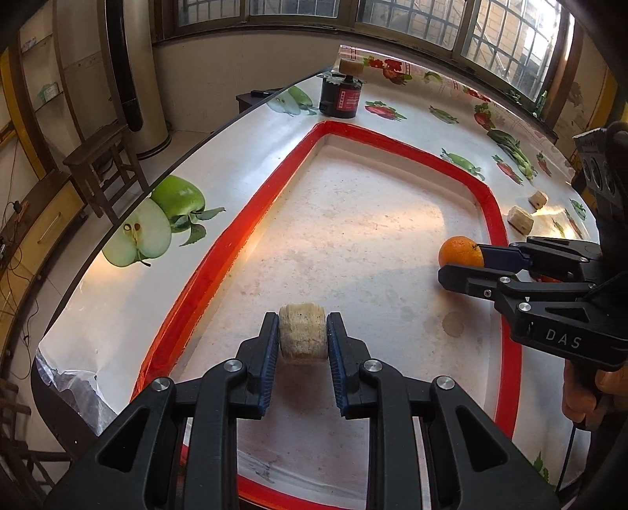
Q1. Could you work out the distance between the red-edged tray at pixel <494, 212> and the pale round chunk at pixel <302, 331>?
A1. 232 millimetres

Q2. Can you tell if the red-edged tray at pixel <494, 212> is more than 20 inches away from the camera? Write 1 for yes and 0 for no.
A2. 0

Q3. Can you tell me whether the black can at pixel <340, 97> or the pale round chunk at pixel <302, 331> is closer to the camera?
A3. The pale round chunk

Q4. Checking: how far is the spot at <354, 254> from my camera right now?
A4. 170 millimetres

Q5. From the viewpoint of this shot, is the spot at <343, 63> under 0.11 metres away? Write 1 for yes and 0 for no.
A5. 0

